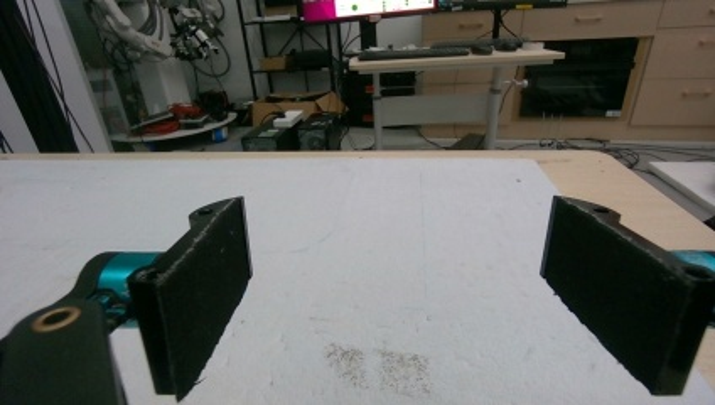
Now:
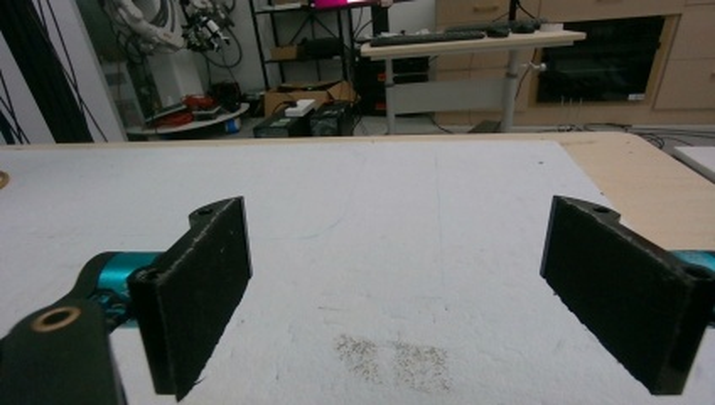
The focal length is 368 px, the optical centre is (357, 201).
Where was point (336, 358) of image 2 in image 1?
[326, 365]
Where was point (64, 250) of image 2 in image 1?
[59, 262]
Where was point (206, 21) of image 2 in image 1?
[195, 30]
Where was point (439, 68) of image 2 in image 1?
[425, 82]
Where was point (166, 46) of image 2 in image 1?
[153, 54]
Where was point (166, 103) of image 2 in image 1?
[152, 111]
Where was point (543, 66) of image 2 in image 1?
[526, 83]
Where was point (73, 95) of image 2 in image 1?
[59, 104]
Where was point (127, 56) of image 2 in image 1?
[113, 63]
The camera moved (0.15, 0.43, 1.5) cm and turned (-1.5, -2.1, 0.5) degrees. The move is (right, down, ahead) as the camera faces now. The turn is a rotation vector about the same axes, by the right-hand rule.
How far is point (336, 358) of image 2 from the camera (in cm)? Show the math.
In image 1: (326, 365)
Lens distortion: small
With the camera's turn undone = (326, 365) rotated by (1.5, 2.1, -0.5) degrees = (341, 353)
Shift in x = 341 - 336 = 5 px, too small to triangulate
Estimated depth ~ 16.4 cm
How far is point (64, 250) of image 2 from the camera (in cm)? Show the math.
In image 1: (59, 262)
Lens distortion: small
With the camera's turn undone = (59, 262) rotated by (1.5, 2.1, -0.5) degrees = (82, 253)
Shift in x = 82 - 64 = 18 px
Pixels from centre = 82 - 357 = -275 px
Depth = (focal length * move right - pixels from centre * move ahead) / shift = (368 * 0.15 - (-275) * 1.5) / 18 = (55.2 - (-412.5)) / 18 = 467.7 / 18 = 26.0 cm
